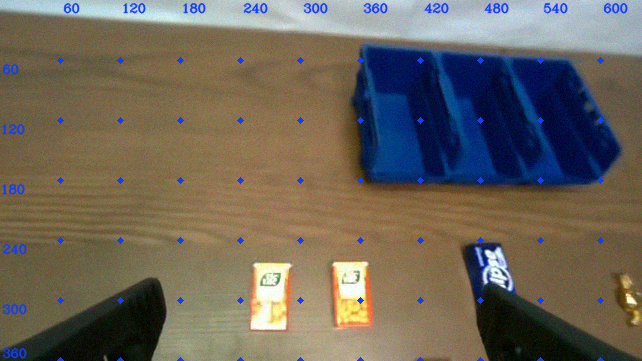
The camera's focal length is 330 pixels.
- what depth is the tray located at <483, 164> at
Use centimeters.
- ~43.5 cm
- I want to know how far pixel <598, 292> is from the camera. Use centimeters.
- ~37.1 cm
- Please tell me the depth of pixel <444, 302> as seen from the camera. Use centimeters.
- ~34.5 cm
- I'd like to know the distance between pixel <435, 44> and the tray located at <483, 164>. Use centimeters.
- ~24.1 cm
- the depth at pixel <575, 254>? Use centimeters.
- ~39.0 cm
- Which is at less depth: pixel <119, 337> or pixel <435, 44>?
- pixel <119, 337>
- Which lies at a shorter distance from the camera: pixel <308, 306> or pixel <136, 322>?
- pixel <136, 322>
